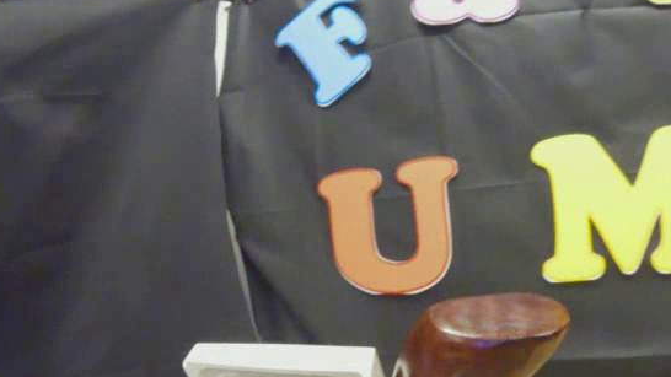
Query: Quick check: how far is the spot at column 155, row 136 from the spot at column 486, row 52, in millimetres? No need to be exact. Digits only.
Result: 765
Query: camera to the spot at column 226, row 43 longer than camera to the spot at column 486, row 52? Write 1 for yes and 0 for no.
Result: 1
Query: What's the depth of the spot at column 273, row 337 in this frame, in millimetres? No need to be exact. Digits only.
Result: 937
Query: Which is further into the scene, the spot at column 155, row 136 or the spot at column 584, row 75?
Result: spot at column 155, row 136
